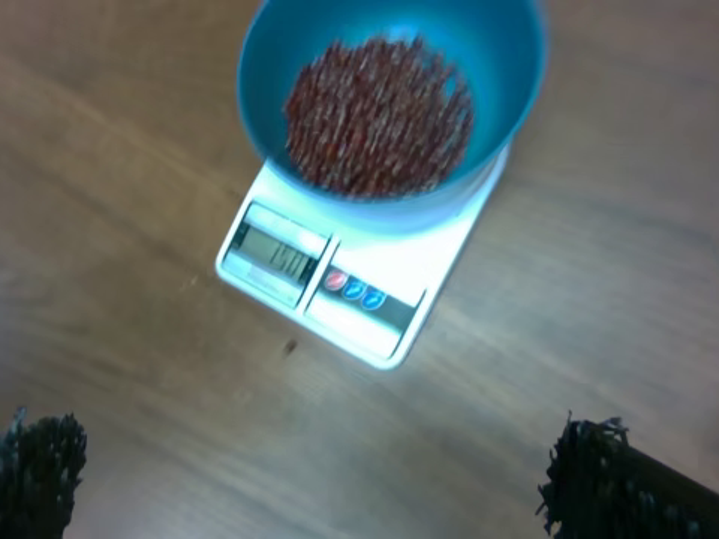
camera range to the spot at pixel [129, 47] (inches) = 17
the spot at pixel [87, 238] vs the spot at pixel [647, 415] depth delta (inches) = 3
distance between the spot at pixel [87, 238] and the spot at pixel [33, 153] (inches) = 4
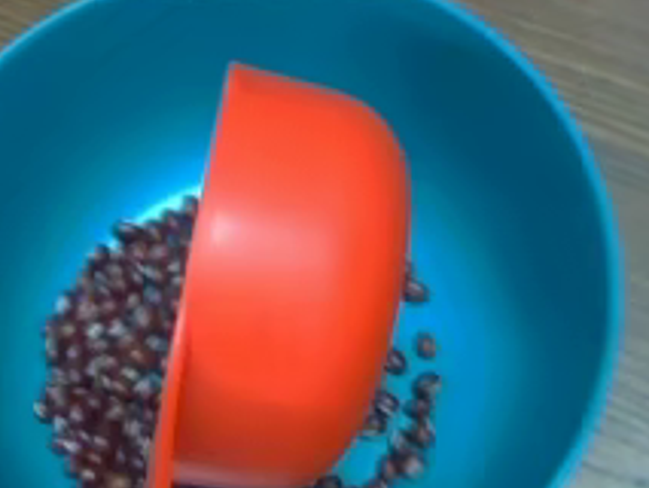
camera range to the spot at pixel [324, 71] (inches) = 11
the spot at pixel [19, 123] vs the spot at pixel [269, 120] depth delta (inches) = 4
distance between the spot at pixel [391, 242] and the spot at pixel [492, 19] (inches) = 10
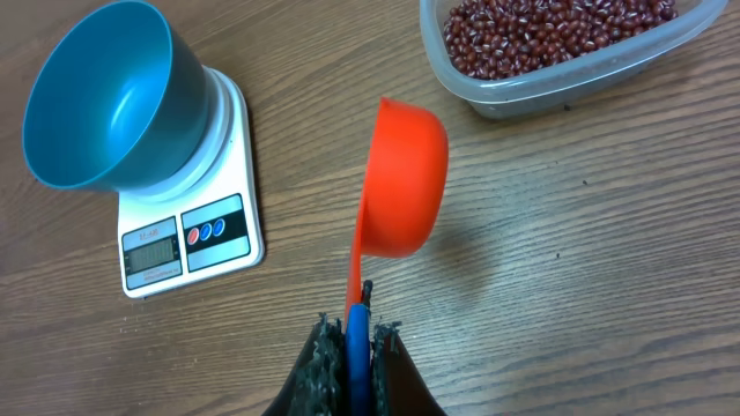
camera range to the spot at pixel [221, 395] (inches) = 12
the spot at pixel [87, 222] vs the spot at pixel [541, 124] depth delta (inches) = 6
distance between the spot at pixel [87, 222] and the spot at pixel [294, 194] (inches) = 10
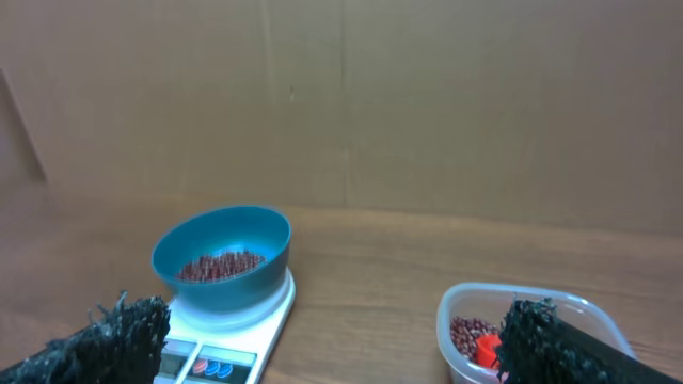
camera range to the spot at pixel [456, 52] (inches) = 21
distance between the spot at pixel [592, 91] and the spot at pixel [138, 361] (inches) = 25
